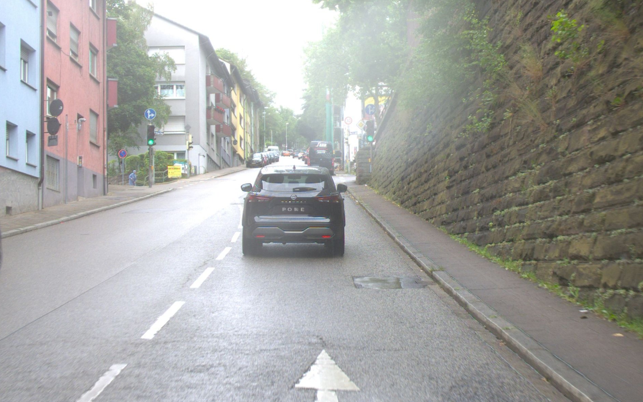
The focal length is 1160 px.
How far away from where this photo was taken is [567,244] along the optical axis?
46.7ft

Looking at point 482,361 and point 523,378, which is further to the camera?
point 482,361

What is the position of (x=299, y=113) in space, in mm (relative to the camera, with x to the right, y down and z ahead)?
(-362, -1468, 19607)

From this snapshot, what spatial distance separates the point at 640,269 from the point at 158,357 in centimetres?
459

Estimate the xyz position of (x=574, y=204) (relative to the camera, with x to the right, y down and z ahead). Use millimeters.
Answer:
(3094, 43, 14232)

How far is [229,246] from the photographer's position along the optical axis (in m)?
22.5

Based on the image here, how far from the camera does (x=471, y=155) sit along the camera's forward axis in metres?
24.4

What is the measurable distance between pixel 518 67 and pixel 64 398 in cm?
1399

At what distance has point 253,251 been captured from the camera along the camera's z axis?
19.8 meters

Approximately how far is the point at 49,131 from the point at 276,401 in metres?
31.6

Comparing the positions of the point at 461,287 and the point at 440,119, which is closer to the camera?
the point at 461,287

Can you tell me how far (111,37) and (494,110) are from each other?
32323 millimetres

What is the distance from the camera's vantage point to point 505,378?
8.94m

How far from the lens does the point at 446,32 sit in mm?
29179

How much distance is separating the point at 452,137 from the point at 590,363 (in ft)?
65.7

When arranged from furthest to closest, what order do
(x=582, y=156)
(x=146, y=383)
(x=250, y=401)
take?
(x=582, y=156), (x=146, y=383), (x=250, y=401)

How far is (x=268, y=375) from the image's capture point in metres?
8.95

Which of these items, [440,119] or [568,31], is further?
[440,119]

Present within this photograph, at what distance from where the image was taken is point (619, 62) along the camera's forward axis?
13432mm

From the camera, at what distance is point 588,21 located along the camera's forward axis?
1521 centimetres

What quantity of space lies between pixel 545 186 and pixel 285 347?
6.91 meters

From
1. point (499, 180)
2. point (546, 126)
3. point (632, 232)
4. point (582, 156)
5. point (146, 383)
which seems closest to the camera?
point (146, 383)

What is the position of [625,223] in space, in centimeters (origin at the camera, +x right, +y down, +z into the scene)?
(308, 23, 1181)
